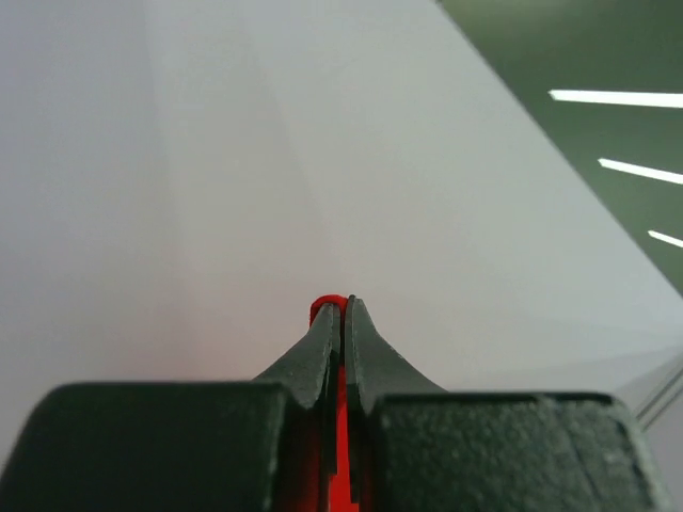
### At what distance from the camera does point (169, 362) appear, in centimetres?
Around 50 centimetres.

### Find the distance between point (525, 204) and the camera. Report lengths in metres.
Around 0.57 metres.

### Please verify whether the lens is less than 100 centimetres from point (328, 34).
Yes.

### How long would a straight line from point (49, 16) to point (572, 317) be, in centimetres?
Around 76 centimetres.

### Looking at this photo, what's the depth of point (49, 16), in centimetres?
Around 34 centimetres.

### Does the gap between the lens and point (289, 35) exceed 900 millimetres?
No.

